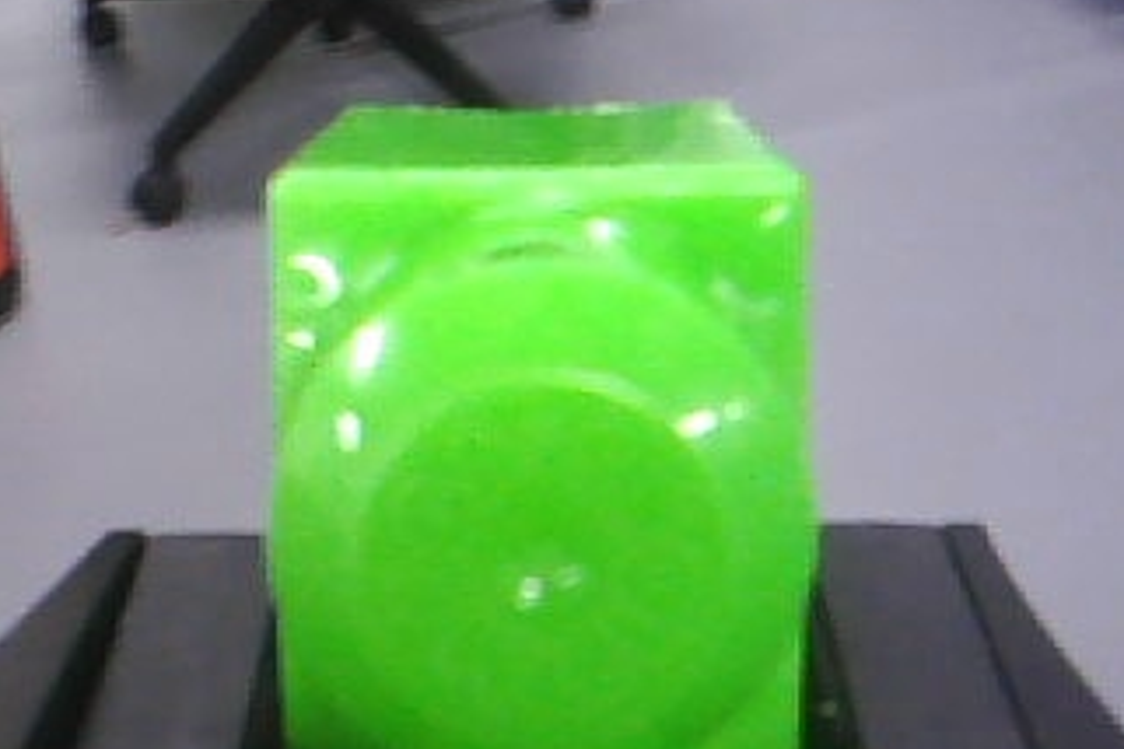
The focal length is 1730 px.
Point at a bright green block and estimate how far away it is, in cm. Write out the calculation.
Pixel: (547, 526)
Opposite edges: (274, 586), (810, 586)
Apparent size = 810 - 274 = 536 px
Physical size ≈ 3.0 cm
Distance from the camera = focal length * physical size / apparent size = 1730 * 3.0 / 536 = 9.7 cm
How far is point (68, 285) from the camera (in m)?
1.77
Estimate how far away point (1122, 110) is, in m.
1.97
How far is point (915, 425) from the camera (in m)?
1.58
